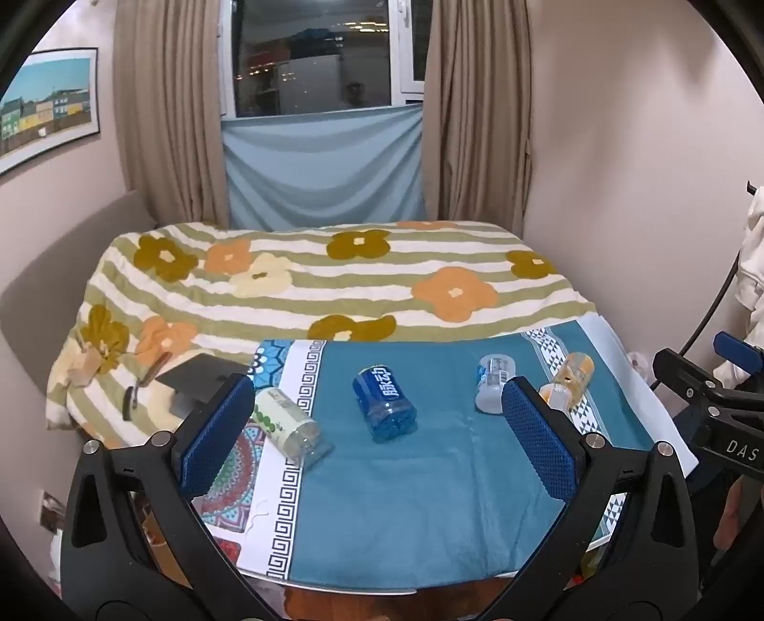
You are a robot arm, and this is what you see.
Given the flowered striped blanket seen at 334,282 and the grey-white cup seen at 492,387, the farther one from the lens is the flowered striped blanket.
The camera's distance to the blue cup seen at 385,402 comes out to 0.358 m.
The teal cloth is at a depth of 0.309 m.
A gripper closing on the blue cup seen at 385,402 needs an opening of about 0.062 m.
